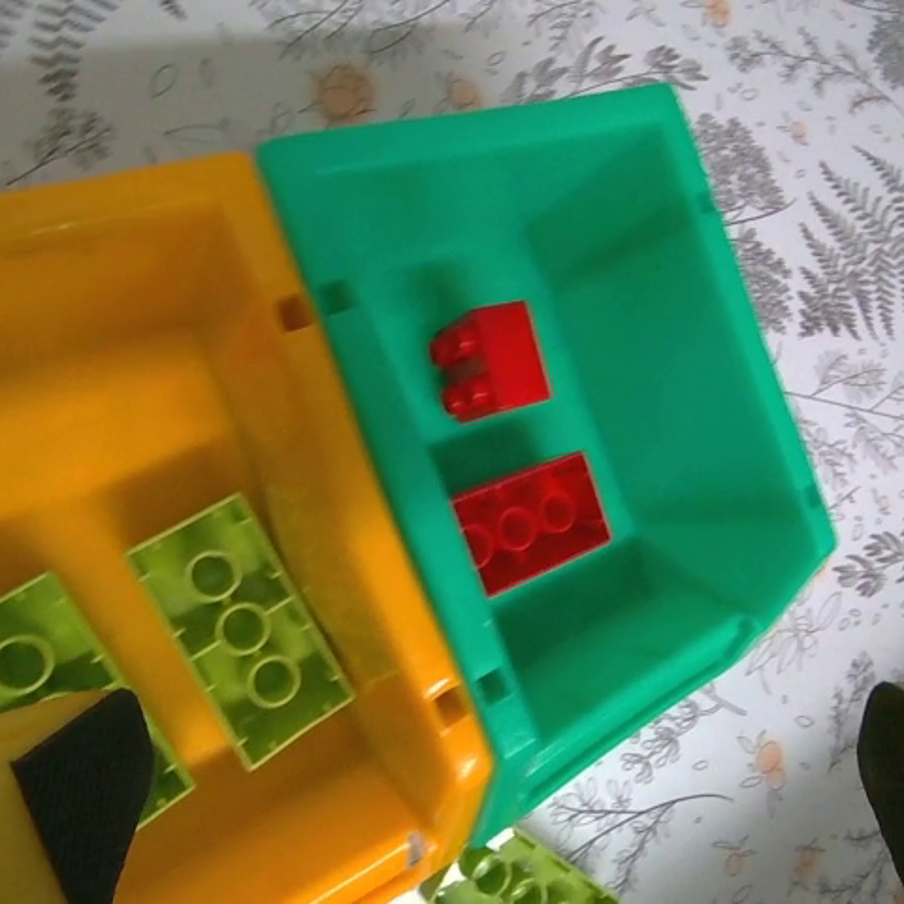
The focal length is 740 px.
Suppose a straight sweep across the picture passes the square lime green brick seen at (262, 660) and then the red lego seen at (533, 518). Does it end on the left or right side?
Right.
An arrow drawn on the photo from the red lego seen at (533, 518) to the square lime green brick seen at (262, 660) points which way horizontally, right or left?
Left.
